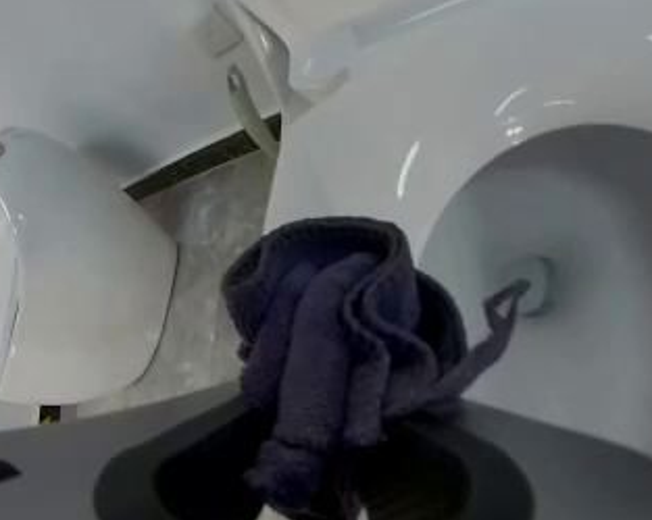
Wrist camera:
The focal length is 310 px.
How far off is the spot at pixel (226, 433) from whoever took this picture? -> 7.3 cm
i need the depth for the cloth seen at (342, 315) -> 9.2 cm
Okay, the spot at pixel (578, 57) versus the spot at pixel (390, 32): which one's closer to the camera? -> the spot at pixel (578, 57)
